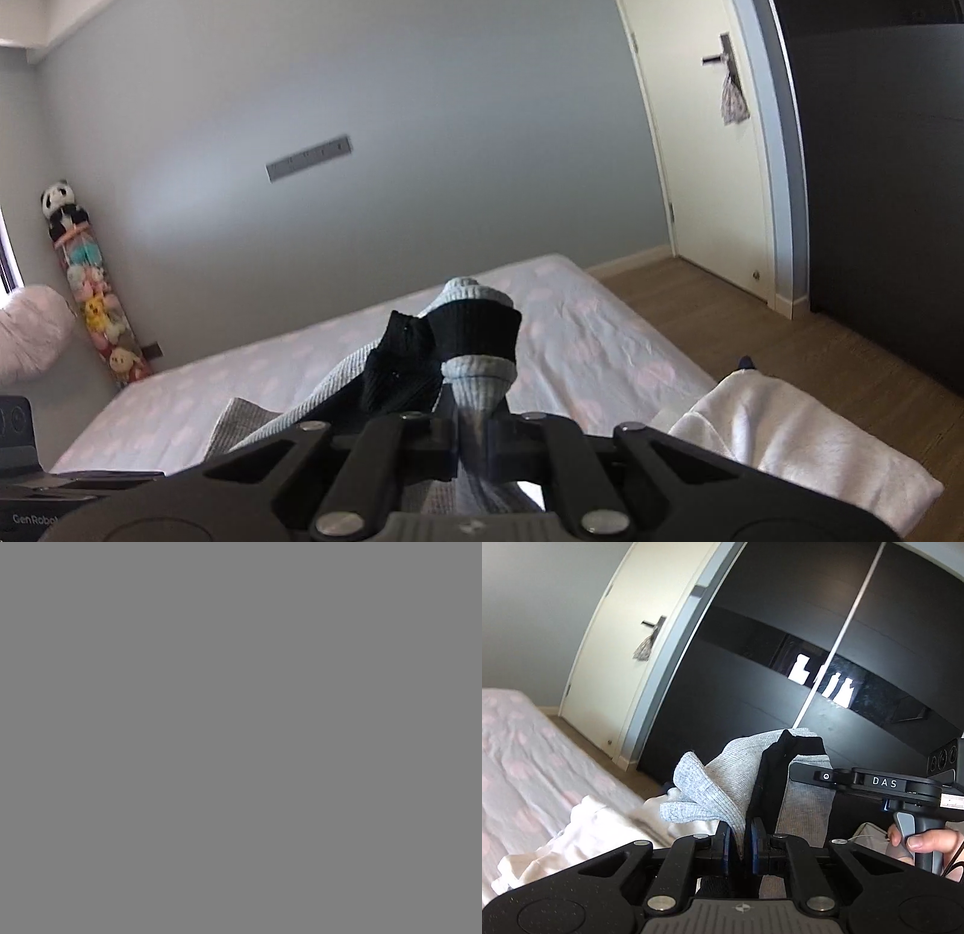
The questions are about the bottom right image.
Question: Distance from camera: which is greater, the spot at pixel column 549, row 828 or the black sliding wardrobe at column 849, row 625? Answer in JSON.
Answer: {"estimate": "black sliding wardrobe at column 849, row 625"}

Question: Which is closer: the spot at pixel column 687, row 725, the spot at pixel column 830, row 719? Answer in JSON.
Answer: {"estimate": "spot at pixel column 830, row 719"}

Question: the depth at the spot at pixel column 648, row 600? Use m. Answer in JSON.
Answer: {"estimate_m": 1.72}

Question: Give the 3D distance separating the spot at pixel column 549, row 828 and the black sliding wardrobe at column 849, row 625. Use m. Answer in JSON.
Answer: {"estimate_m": 1.63}

